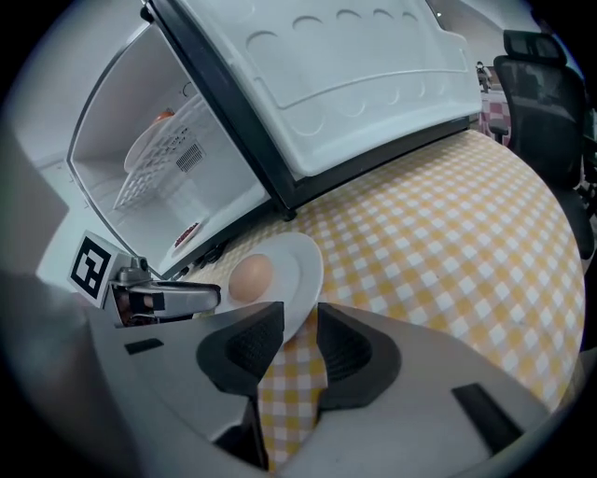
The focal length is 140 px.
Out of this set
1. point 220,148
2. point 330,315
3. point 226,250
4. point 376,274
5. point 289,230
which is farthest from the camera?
point 220,148

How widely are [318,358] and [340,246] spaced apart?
106 millimetres

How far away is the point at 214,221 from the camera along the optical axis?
300mm

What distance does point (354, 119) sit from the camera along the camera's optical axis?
116 mm

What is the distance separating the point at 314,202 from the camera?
24.6 cm

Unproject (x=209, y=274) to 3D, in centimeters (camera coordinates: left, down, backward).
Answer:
(19.2, 8.3, -26.4)

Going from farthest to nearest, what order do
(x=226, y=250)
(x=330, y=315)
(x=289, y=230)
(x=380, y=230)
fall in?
1. (x=226, y=250)
2. (x=289, y=230)
3. (x=380, y=230)
4. (x=330, y=315)

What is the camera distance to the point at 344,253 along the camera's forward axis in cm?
13.9

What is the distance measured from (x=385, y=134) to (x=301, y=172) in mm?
93

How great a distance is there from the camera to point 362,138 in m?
0.11

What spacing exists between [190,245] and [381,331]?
1.184ft

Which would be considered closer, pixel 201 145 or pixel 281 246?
pixel 281 246

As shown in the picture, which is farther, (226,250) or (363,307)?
(226,250)

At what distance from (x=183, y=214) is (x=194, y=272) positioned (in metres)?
0.24

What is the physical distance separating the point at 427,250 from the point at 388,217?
0.190 ft

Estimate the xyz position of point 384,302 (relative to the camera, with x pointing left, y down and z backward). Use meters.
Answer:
(-0.062, 0.049, -0.089)

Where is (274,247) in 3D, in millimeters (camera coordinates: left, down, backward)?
(35, 16, -189)

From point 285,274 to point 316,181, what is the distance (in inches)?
4.79

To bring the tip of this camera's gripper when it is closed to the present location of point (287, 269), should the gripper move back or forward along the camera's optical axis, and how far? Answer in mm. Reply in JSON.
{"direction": "forward", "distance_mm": 49}

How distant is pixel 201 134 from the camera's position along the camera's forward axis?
0.30m

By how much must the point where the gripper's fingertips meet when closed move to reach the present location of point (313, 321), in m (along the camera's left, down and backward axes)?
(-0.018, 0.016, 0.004)

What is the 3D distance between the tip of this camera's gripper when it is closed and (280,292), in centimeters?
3.4

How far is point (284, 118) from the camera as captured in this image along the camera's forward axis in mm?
107

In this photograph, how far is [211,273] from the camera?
265 millimetres

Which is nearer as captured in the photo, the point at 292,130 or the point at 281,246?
the point at 292,130

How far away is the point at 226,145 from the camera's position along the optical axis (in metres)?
0.33

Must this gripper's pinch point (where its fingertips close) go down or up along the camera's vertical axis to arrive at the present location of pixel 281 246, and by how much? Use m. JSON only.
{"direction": "up", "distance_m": 0.038}
